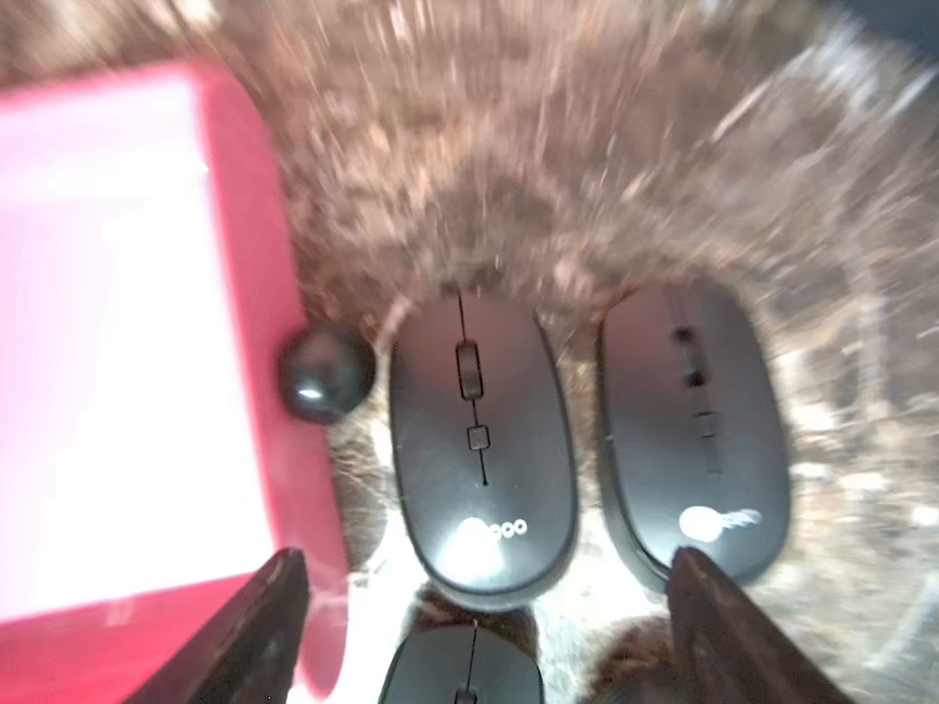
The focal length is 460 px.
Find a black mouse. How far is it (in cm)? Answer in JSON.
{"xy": [477, 409], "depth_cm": 14.1}
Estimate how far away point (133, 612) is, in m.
0.159
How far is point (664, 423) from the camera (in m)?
0.140
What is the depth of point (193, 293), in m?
0.165
